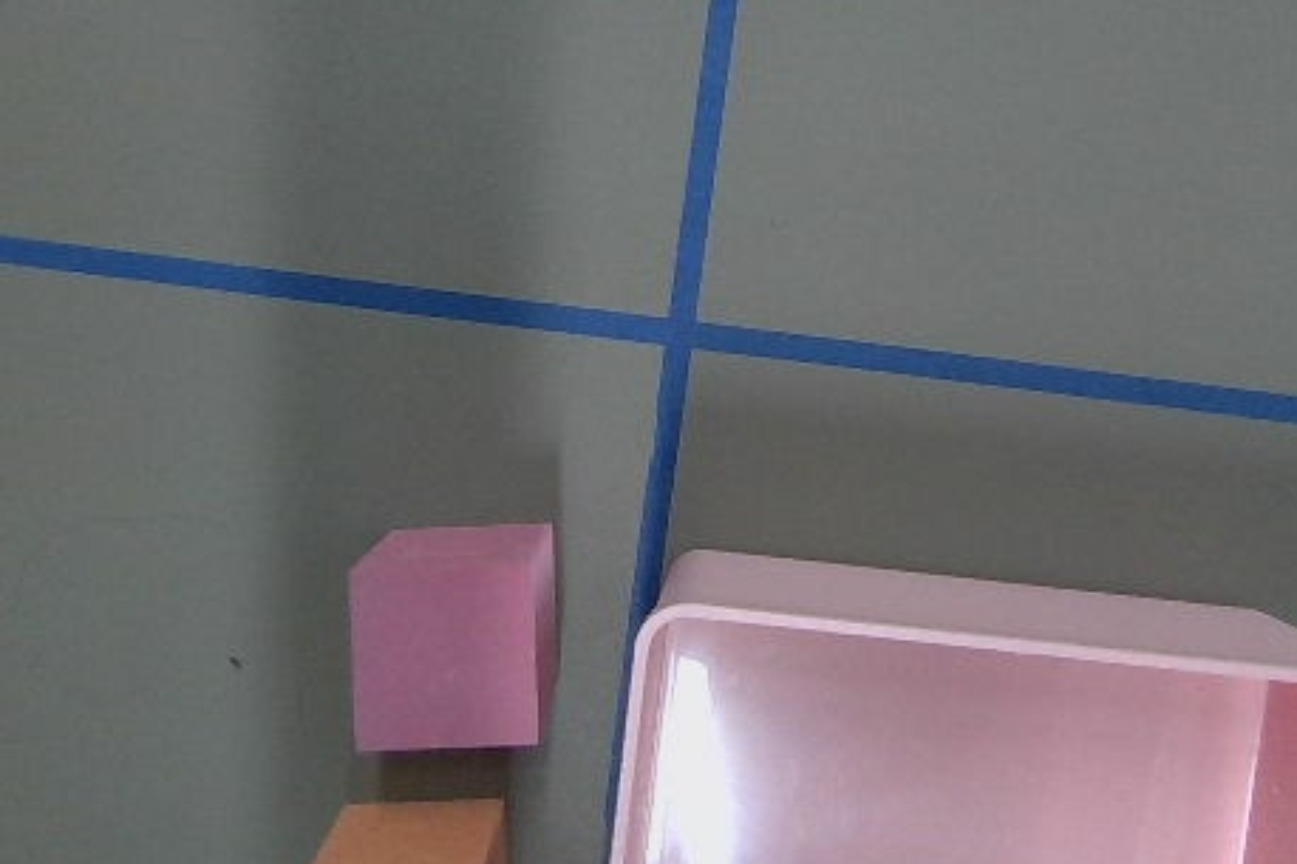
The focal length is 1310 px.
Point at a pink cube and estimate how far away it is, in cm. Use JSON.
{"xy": [457, 644], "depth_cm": 42.2}
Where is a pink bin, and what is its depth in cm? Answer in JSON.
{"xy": [890, 766], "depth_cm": 48.7}
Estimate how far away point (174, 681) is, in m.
0.486
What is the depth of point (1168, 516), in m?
0.484
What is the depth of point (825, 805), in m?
0.488
